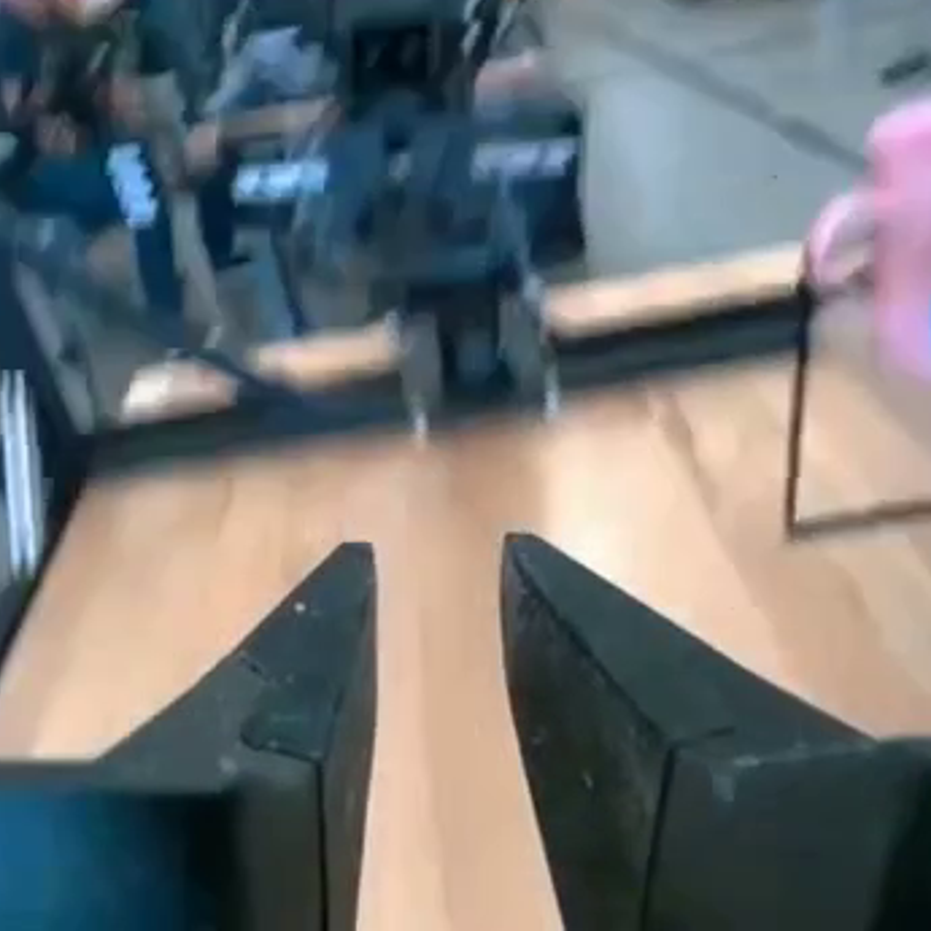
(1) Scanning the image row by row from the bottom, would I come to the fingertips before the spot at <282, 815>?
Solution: no
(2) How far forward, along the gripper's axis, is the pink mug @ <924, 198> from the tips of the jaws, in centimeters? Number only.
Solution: 25.9
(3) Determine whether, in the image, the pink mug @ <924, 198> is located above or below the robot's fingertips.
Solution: above
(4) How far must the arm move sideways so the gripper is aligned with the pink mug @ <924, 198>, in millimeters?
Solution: 214 to the right
